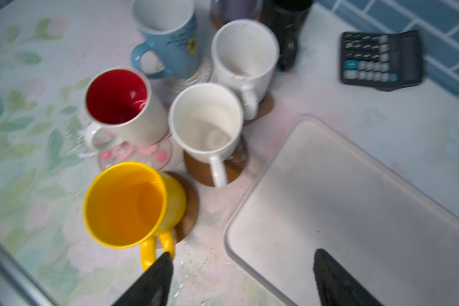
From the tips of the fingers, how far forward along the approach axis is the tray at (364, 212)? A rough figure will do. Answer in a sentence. Depth-wise, along the approach, the tray at (364, 212) lies in front of the fingers by 17 centimetres.
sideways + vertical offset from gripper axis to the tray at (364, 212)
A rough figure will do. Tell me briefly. Move the gripper 22 centimetres right and 12 centimetres down.
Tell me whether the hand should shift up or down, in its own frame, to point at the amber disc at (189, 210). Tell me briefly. It's down in the gripper's frame.
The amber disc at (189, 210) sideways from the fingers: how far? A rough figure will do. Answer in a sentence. The side offset from the fingertips to the amber disc at (189, 210) works out to 8 centimetres left.
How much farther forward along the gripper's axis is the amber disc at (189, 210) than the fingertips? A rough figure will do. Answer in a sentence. The axial distance from the jaws to the amber disc at (189, 210) is 15 centimetres.
